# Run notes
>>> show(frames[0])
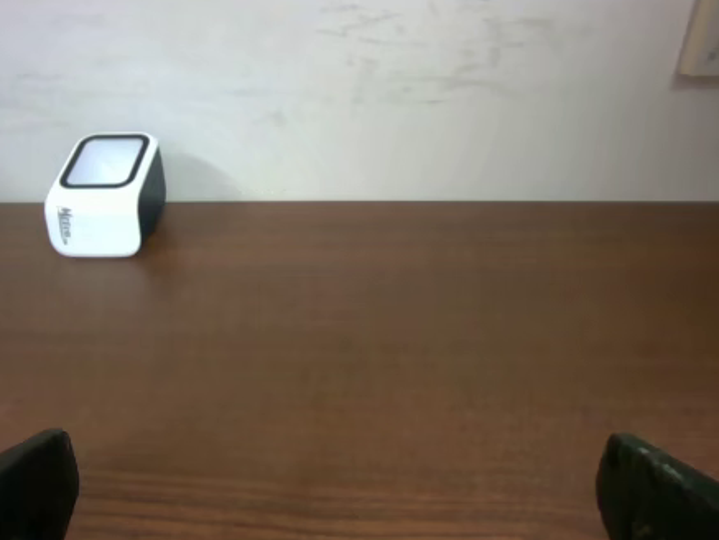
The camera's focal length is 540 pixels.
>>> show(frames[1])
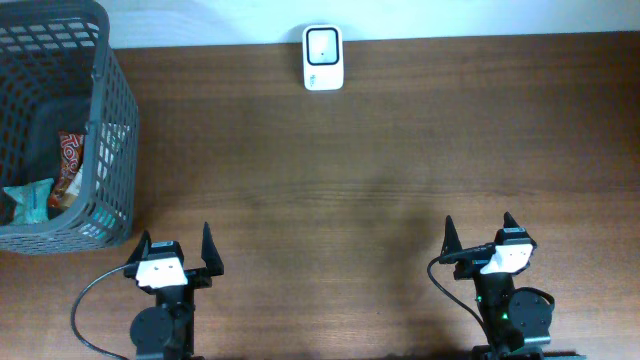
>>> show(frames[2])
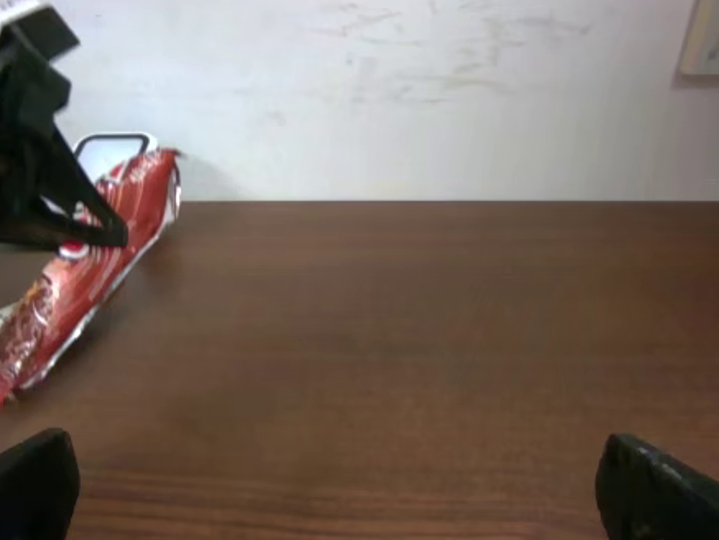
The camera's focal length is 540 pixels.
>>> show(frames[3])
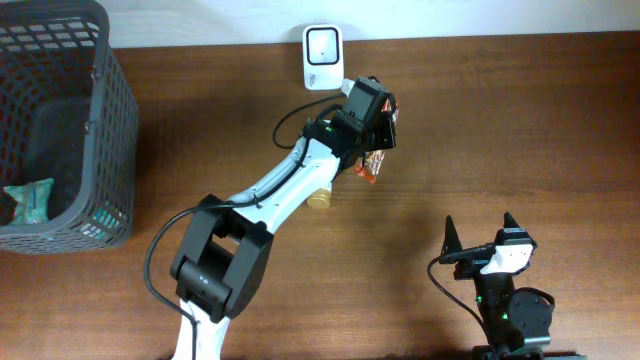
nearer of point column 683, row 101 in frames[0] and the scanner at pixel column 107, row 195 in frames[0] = scanner at pixel column 107, row 195 in frames[0]
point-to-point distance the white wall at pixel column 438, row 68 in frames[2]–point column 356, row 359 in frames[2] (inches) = 13.4
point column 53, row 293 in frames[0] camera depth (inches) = 18.0
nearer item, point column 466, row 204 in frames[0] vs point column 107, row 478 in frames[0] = point column 107, row 478 in frames[0]
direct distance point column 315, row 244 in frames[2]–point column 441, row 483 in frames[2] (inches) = 11.8
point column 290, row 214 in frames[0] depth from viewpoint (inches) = 24.1
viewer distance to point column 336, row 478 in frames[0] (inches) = 11.9
